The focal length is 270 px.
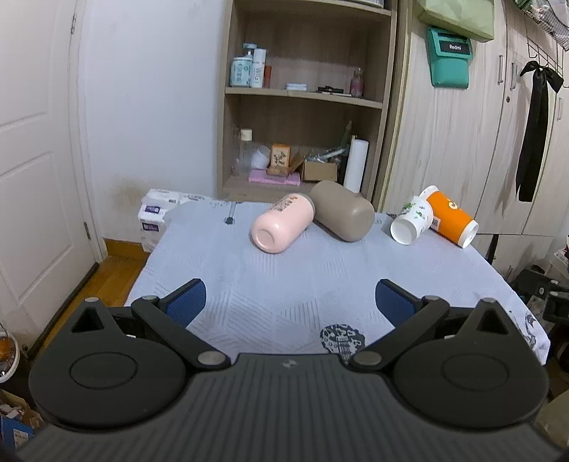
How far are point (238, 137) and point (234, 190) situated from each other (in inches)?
7.99

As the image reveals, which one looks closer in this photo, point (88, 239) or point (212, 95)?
point (212, 95)

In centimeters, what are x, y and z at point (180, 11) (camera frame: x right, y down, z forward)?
(-46.2, -90.0, 80.9)

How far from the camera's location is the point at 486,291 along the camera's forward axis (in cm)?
33.1

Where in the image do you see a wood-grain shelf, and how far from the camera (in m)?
[227, 141], 0.808 m

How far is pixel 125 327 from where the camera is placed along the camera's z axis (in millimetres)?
80

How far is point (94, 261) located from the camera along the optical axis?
1.258 metres

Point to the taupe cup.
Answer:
(343, 210)

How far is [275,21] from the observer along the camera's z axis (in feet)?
2.605

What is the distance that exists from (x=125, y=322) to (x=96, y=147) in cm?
140.8

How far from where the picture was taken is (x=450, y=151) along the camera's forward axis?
2.242 ft

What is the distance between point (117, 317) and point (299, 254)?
32.3cm

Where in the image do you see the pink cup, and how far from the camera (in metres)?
(282, 223), 0.367 metres

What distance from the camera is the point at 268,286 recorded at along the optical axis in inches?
12.60

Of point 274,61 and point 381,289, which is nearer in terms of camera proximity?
point 381,289

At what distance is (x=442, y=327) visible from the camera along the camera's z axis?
8.0cm

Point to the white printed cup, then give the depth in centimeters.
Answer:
(412,220), 41.9 centimeters

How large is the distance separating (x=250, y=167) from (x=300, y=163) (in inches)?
7.22

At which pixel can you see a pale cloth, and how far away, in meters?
(320,284), 0.334 meters

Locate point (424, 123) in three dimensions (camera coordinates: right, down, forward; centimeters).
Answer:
(38.9, -27.5, 65.1)

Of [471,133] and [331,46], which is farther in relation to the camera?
[331,46]

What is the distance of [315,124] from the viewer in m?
0.986
